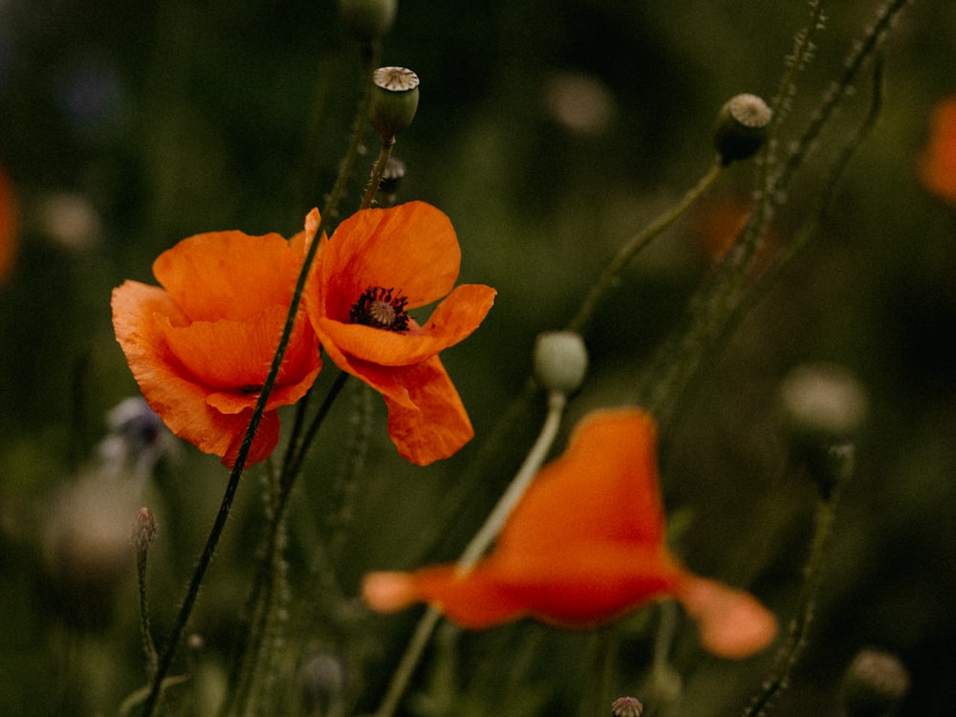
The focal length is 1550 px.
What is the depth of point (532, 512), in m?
0.175
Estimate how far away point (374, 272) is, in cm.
21.8
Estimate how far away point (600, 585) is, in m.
0.168
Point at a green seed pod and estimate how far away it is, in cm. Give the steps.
Position in the image: (822, 404)
Edges: (780, 392), (865, 417)
Size in the image = √((865 − 780)² + (417 − 392)²) = 89 px
Actual size ≈ 1.3 cm
Depth = focal length × actual size / size in the image = 1550 × 1.3 / 89 = 22.6 cm
